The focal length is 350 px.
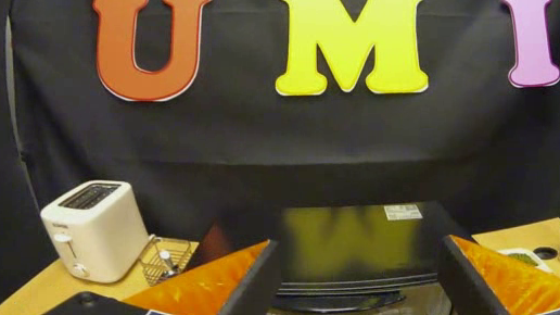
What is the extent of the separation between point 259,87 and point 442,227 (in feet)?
1.568

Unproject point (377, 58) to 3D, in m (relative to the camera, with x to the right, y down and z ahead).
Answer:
(0.198, -0.232, 0.669)

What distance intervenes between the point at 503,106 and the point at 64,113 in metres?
1.035

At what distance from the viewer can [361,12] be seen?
65.4cm

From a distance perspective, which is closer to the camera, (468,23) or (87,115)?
(468,23)

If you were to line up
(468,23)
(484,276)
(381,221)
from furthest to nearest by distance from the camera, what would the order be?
(468,23)
(381,221)
(484,276)

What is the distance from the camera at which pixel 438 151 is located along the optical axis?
2.241 ft

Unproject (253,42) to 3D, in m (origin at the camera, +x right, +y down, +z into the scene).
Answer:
(-0.062, -0.264, 0.683)

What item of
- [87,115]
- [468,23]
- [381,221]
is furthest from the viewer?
[87,115]

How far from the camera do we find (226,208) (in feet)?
2.500

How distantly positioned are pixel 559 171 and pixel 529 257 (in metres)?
0.392

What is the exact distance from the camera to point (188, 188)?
759mm

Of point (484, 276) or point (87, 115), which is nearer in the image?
point (484, 276)

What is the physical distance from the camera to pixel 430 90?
662 mm

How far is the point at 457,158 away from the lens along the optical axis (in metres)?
0.684

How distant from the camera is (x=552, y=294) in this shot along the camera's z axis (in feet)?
0.248

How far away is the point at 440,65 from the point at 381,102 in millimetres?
160

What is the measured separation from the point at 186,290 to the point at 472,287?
96mm

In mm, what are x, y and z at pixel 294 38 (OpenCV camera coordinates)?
(24, -275, 675)

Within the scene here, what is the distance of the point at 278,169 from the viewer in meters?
0.726

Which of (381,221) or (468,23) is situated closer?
(381,221)

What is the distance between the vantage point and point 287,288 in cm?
29.4

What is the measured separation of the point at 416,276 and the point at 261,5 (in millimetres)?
638
